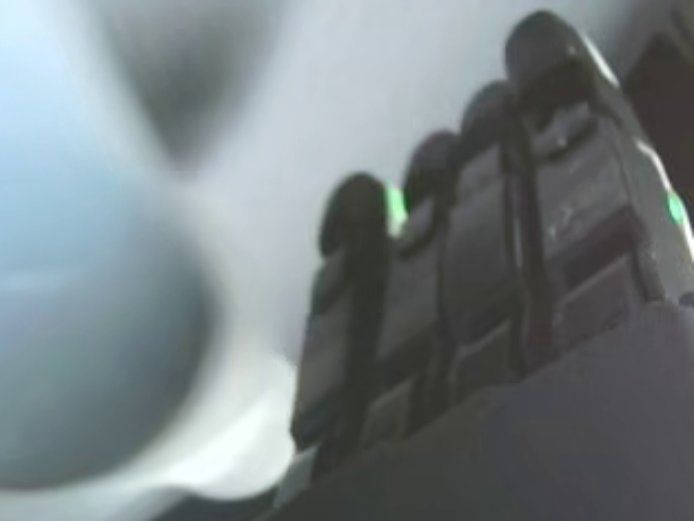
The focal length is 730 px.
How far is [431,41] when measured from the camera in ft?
0.801

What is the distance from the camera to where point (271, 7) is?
182mm

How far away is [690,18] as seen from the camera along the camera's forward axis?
1.463 ft

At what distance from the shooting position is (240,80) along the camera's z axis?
0.197 metres
